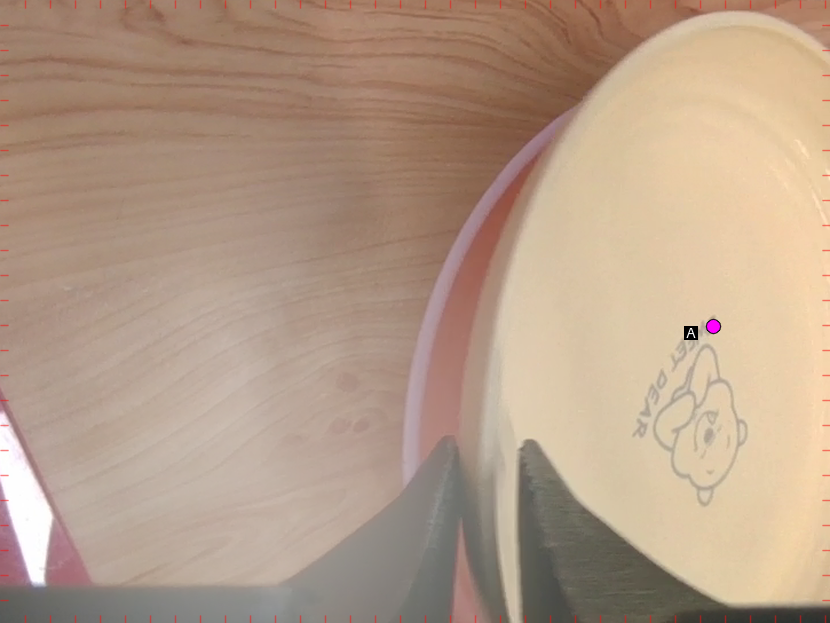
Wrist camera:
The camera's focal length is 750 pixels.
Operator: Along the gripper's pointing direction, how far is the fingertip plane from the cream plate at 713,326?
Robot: Roughly 5.5 cm ahead of the tips.
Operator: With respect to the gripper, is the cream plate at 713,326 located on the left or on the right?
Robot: Easy: right.
